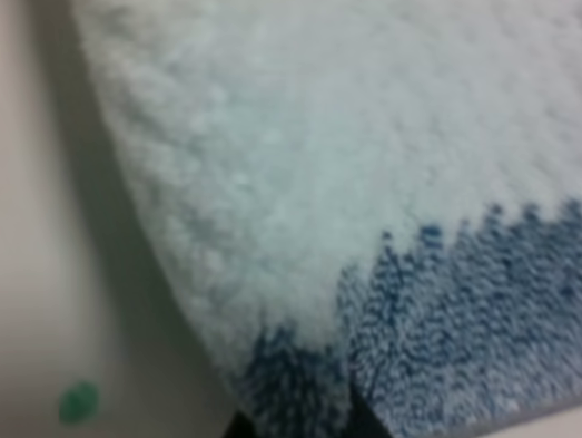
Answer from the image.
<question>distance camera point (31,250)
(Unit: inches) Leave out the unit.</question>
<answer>4.6</answer>
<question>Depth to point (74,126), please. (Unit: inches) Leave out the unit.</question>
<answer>4.5</answer>
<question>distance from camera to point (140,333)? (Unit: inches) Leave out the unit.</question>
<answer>5.1</answer>
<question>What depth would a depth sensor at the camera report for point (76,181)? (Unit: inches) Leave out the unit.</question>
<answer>4.6</answer>
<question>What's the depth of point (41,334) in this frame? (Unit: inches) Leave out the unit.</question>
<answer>4.8</answer>
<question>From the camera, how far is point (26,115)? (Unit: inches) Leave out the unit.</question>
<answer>4.4</answer>
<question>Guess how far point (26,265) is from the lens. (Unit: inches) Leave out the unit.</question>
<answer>4.7</answer>
